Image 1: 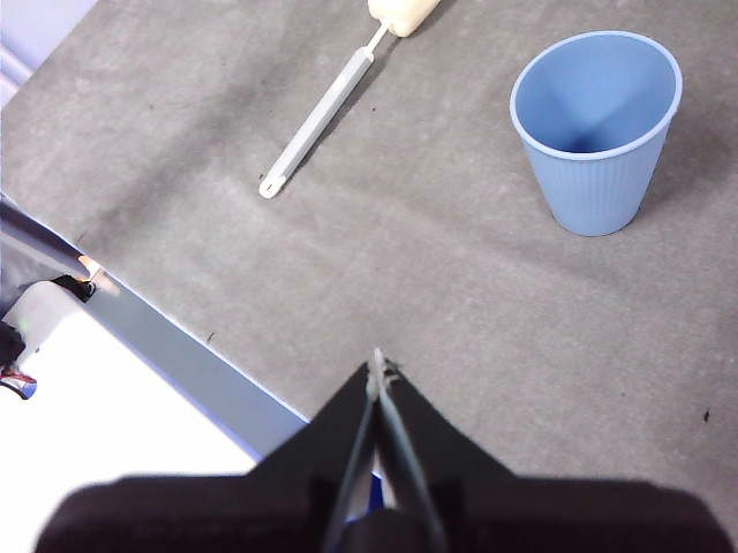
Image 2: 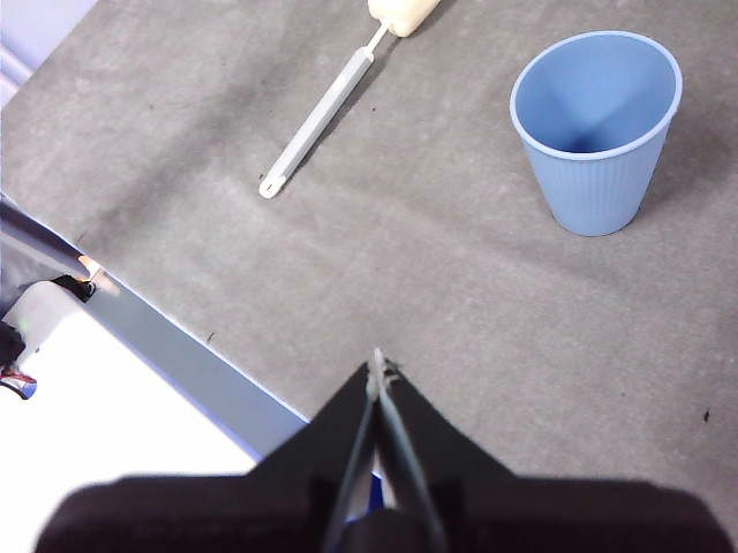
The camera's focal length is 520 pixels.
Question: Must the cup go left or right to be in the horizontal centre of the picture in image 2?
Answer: Left

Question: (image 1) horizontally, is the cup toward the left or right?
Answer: Right

